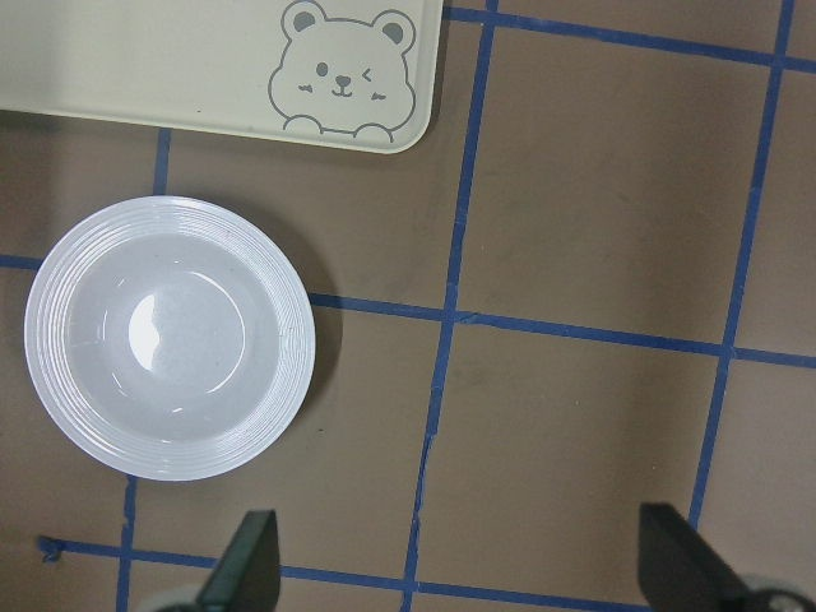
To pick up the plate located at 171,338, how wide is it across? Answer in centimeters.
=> roughly 22.2 centimeters
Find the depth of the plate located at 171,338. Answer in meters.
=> roughly 0.482 meters
